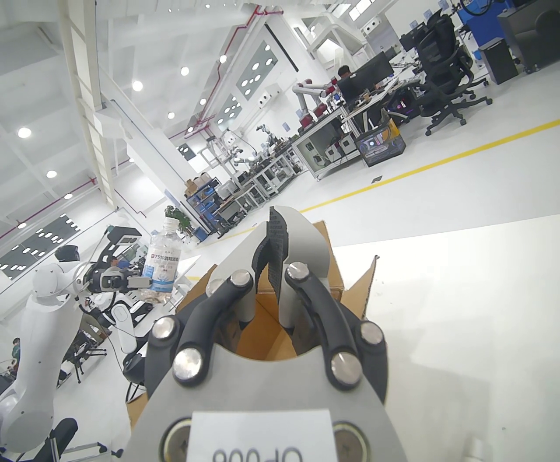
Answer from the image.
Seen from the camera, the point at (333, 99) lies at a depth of 3.1 m.
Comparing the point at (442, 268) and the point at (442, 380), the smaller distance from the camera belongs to the point at (442, 380).
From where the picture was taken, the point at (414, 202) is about 1.7 m away.
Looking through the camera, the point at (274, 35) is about 5.8 m away.
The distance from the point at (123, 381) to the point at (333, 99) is 4.7 m.
